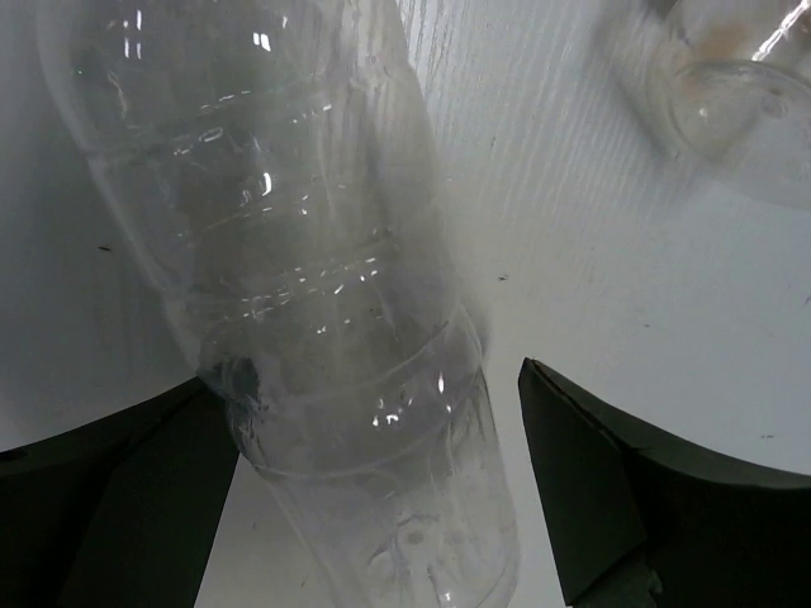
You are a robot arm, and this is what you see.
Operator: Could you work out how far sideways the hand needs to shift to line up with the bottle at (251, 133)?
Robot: 1.3 inches left
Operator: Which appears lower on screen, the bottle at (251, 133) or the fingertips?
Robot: the fingertips
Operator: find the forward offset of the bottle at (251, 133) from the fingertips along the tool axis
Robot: 1.2 inches
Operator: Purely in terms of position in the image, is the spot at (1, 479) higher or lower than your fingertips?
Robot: lower
